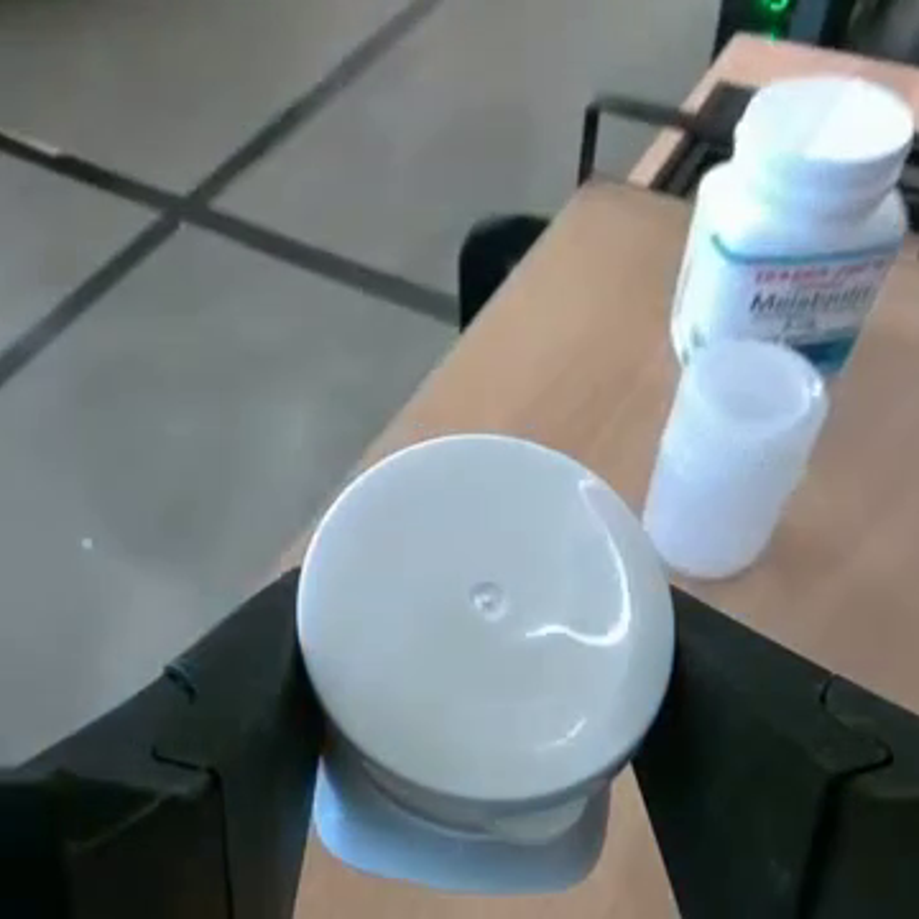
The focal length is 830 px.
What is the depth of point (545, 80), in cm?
221.4
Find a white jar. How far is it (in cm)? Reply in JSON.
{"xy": [797, 231], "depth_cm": 21.0}
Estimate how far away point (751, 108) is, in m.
0.210
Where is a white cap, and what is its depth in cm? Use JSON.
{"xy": [825, 126], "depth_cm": 20.2}
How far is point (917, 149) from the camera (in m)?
0.522
